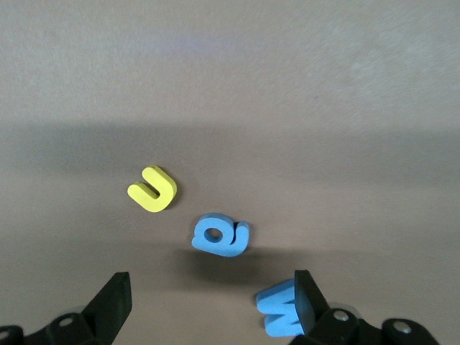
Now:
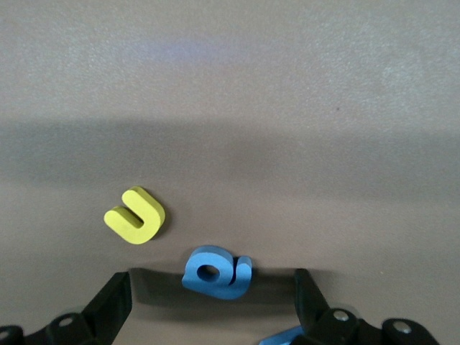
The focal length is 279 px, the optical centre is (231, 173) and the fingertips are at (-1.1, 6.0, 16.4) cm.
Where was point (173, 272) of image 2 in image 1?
[185, 235]
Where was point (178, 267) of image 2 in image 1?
[189, 231]
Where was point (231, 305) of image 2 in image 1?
[232, 261]
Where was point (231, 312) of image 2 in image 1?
[232, 269]
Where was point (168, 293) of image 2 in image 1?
[180, 254]
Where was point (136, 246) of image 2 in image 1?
[153, 214]
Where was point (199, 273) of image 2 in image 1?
[205, 236]
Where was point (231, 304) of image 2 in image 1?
[232, 260]
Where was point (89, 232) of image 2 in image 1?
[114, 204]
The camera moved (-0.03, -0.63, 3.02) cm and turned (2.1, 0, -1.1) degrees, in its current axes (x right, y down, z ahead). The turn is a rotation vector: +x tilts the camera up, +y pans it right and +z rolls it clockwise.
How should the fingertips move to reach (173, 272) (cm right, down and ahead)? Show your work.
In image 1: (185, 235)
Lens distortion: small
With the camera's turn undone = (185, 235) rotated by (-2.1, 0, 1.1) degrees = (183, 245)
Disparity in y = 245 − 272 = -27 px
Pixels from centre = 245 − 173 = 72 px
Depth = (focal length × move down − pixels from centre × move ahead) ÷ disparity = (279 × (-0.63) − 72 × 3.02) ÷ (-27) = (-175.77 − 217.44) ÷ (-27) = -393.21 ÷ (-27) = 14.6 cm
Right of the camera = (x − centre x) × depth ÷ focal length = (173 − 231) × 14.6 ÷ 279 = -3.0 cm
Down from the camera = (y − centre y) × depth ÷ focal length = (272 − 173) × 14.6 ÷ 279 = 5.2 cm
From the fingertips = (right, down, depth) − fingertips = (-3.0, 5.2, 14.6) − (-1.1, 6.0, 16.4) = (-1.9, -0.8, -1.8) cm
Would the fingertips close on that exact spot? yes
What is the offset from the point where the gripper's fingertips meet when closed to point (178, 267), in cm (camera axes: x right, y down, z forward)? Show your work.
In image 1: (189, 231)
Lens distortion: small
With the camera's turn undone = (189, 231) rotated by (-2.1, 0, 1.1) degrees = (187, 241)
Disparity in y = 241 − 267 = -26 px
Pixels from centre = 241 − 173 = 68 px
Depth = (focal length × move down − pixels from centre × move ahead) ÷ disparity = (279 × (-0.63) − 68 × 3.02) ÷ (-26) = (-175.77 − 205.36) ÷ (-26) = -381.13 ÷ (-26) = 14.7 cm
Right of the camera = (x − centre x) × depth ÷ focal length = (178 − 231) × 14.7 ÷ 279 = -2.8 cm
Down from the camera = (y − centre y) × depth ÷ focal length = (267 − 173) × 14.7 ÷ 279 = 5.0 cm
From the fingertips = (right, down, depth) − fingertips = (-2.8, 5.0, 14.7) − (-1.1, 6.0, 16.4) = (-1.7, -1.0, -1.7) cm
Would the fingertips close on that exact spot? maybe
